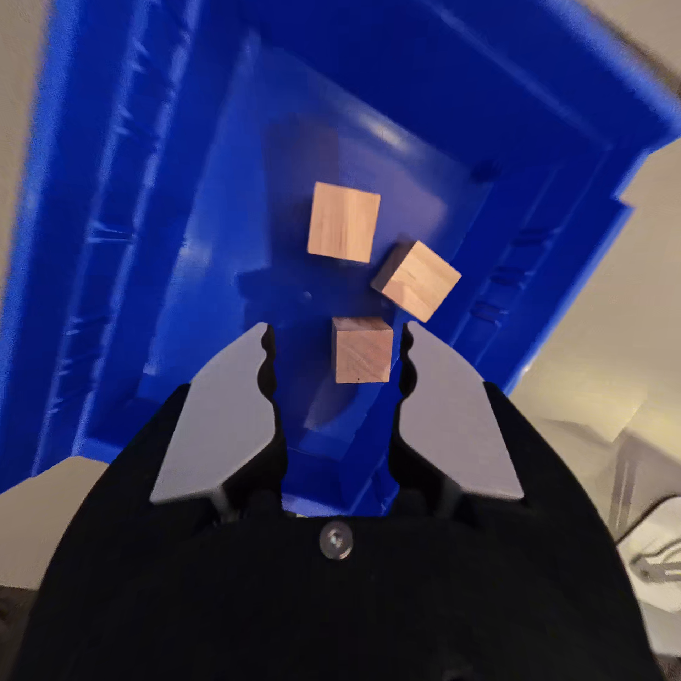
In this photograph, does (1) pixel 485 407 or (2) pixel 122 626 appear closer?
(2) pixel 122 626

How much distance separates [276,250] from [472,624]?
0.676 ft

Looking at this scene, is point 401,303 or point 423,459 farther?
point 401,303

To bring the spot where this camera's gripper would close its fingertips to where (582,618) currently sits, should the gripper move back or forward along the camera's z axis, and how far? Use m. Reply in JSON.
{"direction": "back", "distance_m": 0.101}

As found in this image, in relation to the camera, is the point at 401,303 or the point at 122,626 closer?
the point at 122,626

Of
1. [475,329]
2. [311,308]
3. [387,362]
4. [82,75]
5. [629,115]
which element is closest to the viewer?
[82,75]

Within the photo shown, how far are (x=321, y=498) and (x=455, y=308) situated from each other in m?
0.178

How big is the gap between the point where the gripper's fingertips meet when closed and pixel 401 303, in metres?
0.061

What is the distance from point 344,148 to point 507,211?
11.5 cm

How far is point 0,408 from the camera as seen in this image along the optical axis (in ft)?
0.395

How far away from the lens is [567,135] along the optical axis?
141 mm

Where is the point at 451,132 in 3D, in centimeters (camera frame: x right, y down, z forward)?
(6.8, -12.7, 17.5)

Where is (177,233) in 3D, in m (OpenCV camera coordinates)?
(-0.106, -0.069, 0.185)

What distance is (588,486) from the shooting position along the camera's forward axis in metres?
0.362

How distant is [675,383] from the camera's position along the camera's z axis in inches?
12.87

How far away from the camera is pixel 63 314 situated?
0.130 meters

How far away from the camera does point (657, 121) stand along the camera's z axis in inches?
4.53

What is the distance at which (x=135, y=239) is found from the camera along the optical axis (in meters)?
0.150

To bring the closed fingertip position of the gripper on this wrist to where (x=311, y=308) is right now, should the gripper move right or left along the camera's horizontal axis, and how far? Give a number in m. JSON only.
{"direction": "left", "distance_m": 0.021}

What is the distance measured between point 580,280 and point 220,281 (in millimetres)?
212

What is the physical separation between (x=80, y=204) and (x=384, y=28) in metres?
0.153

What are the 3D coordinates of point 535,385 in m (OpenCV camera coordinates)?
(0.185, 0.043, 0.270)

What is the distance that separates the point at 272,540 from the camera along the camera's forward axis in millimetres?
50

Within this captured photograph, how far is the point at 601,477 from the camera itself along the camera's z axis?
0.360m

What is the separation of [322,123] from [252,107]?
4.4 cm

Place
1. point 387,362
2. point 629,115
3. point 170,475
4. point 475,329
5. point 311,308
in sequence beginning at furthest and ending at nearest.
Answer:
point 311,308, point 387,362, point 475,329, point 629,115, point 170,475

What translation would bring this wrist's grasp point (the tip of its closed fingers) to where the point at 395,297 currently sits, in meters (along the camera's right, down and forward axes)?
(0.037, -0.022, 0.040)
